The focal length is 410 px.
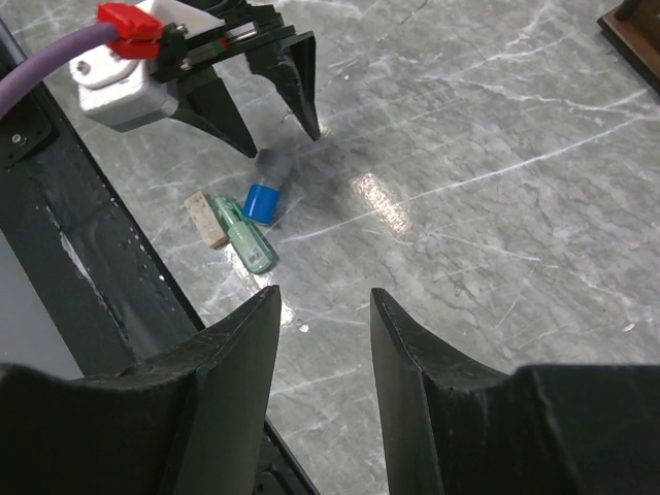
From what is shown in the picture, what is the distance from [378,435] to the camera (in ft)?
1.09

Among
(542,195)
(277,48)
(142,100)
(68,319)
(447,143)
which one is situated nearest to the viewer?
(142,100)

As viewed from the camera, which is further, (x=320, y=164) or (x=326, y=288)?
(x=320, y=164)

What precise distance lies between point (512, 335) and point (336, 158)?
0.719ft

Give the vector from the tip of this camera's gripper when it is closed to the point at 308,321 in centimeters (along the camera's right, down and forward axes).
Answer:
(-2.0, 4.9, 21.1)

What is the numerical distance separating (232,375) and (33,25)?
0.60 m

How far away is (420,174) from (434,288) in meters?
0.10

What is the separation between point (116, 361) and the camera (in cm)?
38.0

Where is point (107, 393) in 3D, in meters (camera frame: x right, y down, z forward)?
(-0.024, 0.016, 0.042)

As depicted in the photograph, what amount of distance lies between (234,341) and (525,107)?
1.192 ft

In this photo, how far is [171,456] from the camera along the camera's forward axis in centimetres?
6.1

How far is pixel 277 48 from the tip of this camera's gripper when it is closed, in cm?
15.8

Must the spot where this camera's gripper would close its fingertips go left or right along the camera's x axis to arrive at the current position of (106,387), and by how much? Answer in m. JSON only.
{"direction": "left", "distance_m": 0.019}

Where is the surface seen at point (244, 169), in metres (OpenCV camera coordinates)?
(-0.091, -0.075, 0.399)

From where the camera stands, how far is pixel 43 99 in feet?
1.50

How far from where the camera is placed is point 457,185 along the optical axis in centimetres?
36.0

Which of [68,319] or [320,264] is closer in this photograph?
[320,264]

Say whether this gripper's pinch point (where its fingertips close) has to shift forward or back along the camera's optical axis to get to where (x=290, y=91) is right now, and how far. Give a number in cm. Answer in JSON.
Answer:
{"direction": "forward", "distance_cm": 13.0}

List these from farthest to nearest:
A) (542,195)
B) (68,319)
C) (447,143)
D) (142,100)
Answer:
(68,319)
(447,143)
(542,195)
(142,100)

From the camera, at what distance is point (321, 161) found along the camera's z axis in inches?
15.22

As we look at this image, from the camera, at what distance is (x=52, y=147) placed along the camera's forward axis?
44.2cm

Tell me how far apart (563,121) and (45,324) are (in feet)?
1.74

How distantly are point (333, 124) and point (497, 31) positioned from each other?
0.585 ft

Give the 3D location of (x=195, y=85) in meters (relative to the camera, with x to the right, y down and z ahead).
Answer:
(-0.102, -0.115, 0.288)

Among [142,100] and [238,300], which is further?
[238,300]

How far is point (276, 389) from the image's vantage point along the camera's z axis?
35.4 cm

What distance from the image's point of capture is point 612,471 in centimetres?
2.9
